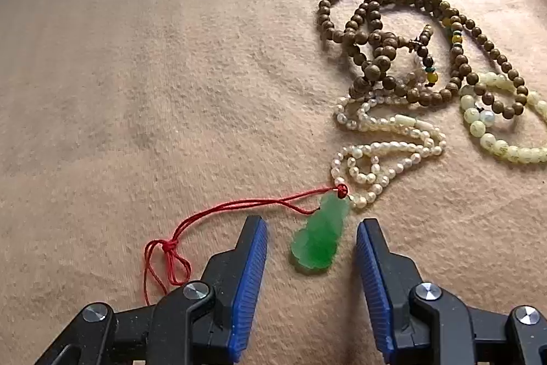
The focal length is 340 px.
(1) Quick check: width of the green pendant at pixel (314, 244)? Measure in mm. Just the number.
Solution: 14
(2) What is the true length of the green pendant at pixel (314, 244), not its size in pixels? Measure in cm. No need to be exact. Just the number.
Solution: 3
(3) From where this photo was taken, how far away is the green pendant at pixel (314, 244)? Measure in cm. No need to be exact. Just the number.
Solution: 12
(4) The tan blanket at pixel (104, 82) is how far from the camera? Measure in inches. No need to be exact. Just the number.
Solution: 6
